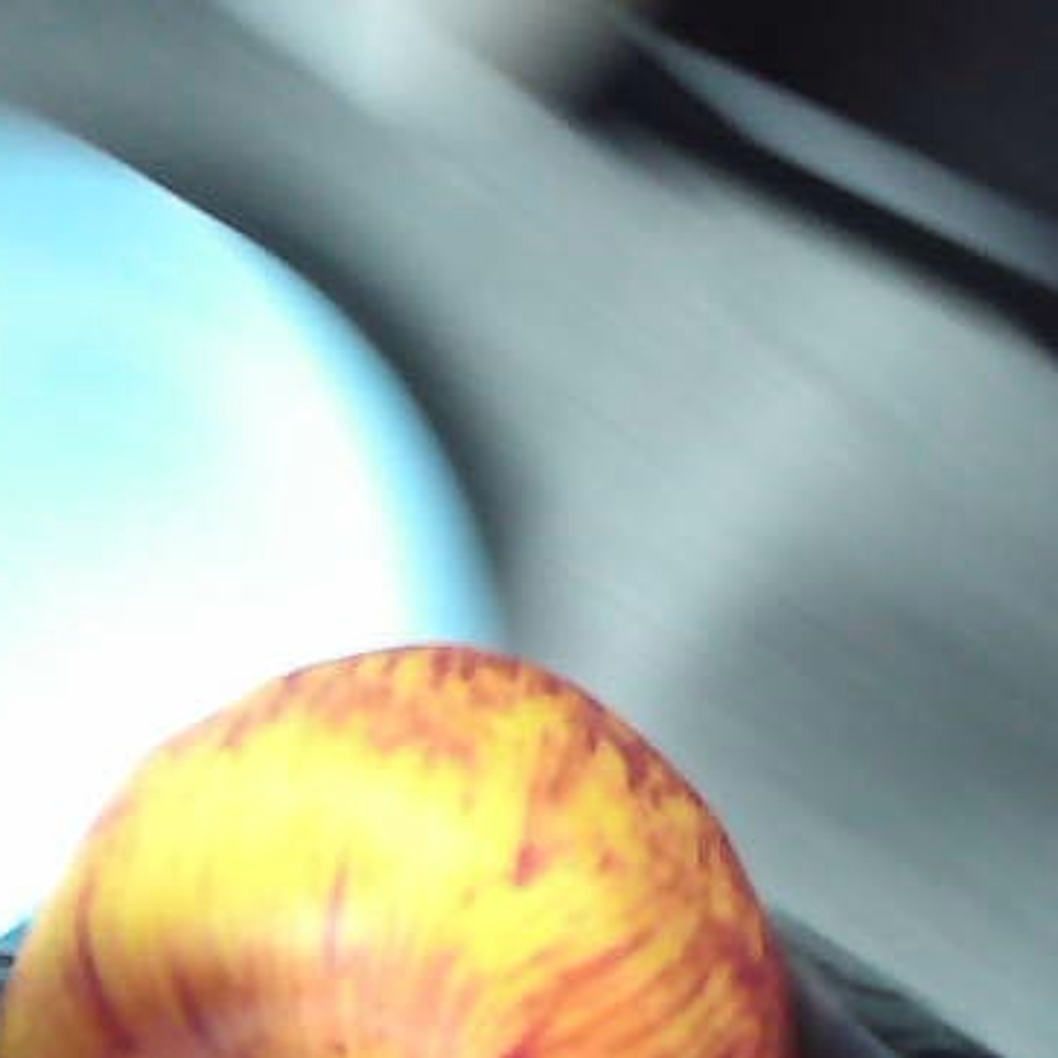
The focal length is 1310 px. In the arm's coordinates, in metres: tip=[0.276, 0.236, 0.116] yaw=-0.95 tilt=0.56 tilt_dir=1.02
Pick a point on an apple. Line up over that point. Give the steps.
Apple: at (397, 1024)
Going straight down, the gripper lands at: (403, 949)
Error right in the picture ≈ 0.010 m
Error up in the picture ≈ -0.002 m
Picture right, in the arm's axes = (cos(yaw), sin(yaw)) = (cos(-0.95), sin(-0.95)) = (0.582, -0.813)
Picture up, in the arm's axes = (-sin(yaw), cos(yaw)) = (0.813, 0.582)
Move = error right · picture right + error up · picture up = 0.010 · (0.582, -0.813) + (-0.002) · (0.813, 0.582) = (0.004, -0.009) m
New position = tip + move = (0.276, 0.236) + (0.004, -0.009) = (0.280, 0.227) m
Distance to move = √(0.004² + (-0.009)²) = 0.010 m
Lined up already (within 0.02 m)? 0.010 < 0.02, so yes
